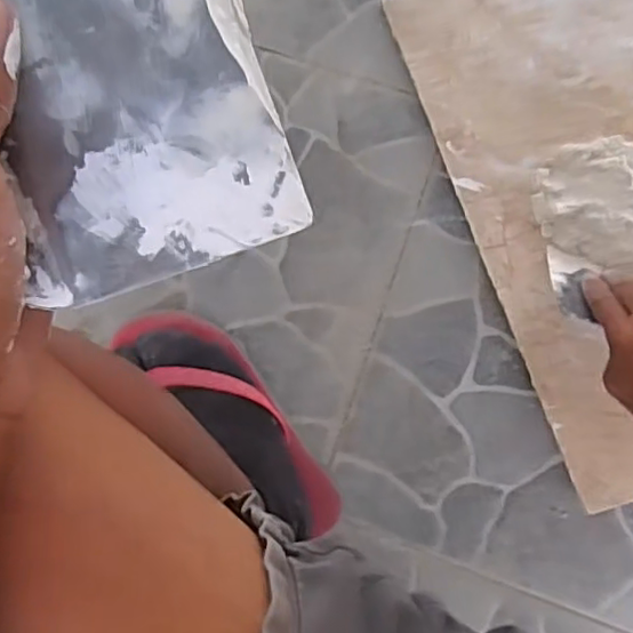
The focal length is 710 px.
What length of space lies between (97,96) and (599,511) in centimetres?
56.9

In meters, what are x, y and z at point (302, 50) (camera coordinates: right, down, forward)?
(-0.015, -0.259, 0.677)

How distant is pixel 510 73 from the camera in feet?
2.204

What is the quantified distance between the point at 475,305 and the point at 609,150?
6.84 inches

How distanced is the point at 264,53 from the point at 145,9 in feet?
1.635

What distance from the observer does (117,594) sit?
0.246 meters

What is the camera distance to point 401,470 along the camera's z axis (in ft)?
2.132

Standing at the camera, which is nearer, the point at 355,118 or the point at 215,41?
the point at 215,41

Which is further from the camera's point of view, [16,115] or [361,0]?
[361,0]

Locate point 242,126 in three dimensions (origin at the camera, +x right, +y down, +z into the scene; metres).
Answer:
(-0.021, -0.054, 0.195)

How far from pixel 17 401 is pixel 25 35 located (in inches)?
4.28

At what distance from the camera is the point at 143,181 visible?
0.197 m

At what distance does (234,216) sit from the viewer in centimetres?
19.8

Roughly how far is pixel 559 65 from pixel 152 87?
0.570 meters

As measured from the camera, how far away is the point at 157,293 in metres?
0.677

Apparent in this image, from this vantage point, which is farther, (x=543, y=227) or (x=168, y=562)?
(x=543, y=227)

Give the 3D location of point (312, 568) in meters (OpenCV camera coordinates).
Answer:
(-0.003, 0.110, 0.325)

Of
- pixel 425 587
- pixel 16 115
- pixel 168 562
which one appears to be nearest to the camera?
pixel 16 115

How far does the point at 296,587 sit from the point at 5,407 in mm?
162

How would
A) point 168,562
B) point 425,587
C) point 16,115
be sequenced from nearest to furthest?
point 16,115, point 168,562, point 425,587

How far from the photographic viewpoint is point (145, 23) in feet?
0.633

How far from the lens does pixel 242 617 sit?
27.6 centimetres

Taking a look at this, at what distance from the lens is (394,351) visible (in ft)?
2.172
